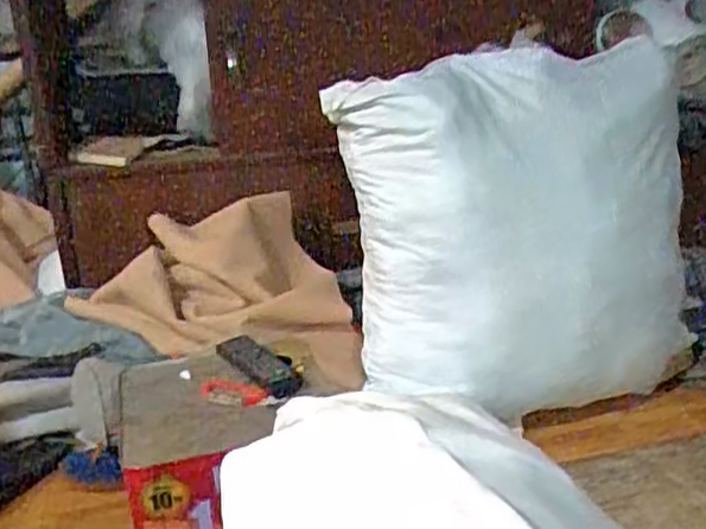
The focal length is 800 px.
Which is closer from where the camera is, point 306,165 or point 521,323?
point 521,323

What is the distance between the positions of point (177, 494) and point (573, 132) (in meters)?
0.76

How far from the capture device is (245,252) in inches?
49.62

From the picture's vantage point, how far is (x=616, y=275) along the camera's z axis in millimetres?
1208

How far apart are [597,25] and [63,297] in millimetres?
906

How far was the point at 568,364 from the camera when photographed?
121.2 cm

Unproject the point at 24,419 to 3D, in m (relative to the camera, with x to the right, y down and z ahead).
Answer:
(-0.511, 0.241, 1.251)

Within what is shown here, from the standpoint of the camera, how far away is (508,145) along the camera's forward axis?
3.638 ft

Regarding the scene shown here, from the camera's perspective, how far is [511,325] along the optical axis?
44.77 inches

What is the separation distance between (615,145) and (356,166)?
0.40 m

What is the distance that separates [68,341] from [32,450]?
0.20m

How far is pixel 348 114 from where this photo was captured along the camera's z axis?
1.07 metres

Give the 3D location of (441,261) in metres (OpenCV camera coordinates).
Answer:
(0.126, -0.004, 1.123)

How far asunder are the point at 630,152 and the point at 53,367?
945mm

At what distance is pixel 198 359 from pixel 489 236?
1.453 feet

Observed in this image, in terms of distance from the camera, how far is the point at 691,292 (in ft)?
4.53

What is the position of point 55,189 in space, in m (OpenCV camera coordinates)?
(-0.555, -0.140, 1.498)

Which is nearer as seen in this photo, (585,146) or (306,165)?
(585,146)

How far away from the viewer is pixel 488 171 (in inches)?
44.15

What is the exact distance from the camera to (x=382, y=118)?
1.06 m
